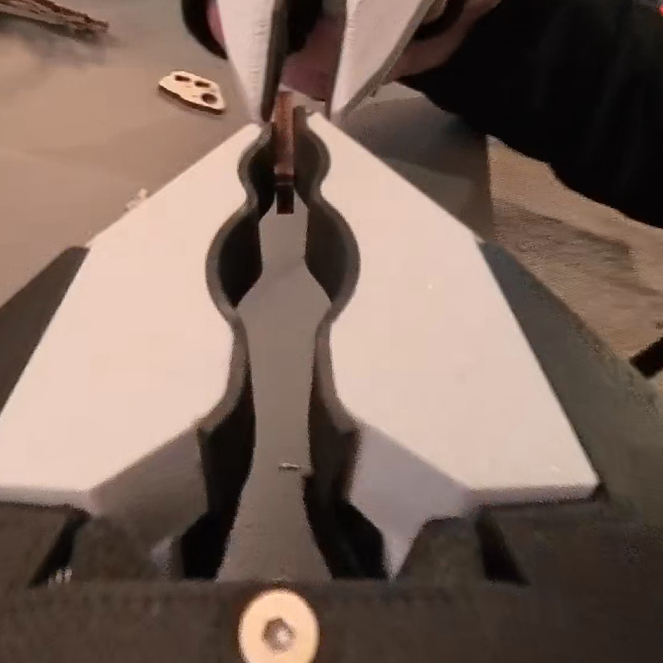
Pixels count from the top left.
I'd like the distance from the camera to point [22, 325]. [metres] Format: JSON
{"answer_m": 0.081}
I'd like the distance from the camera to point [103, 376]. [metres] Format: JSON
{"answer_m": 0.076}
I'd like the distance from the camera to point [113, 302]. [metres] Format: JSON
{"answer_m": 0.084}
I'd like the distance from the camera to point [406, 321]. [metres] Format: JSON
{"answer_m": 0.085}
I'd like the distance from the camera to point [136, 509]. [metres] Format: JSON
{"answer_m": 0.070}
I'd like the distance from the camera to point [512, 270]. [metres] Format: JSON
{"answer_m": 0.093}
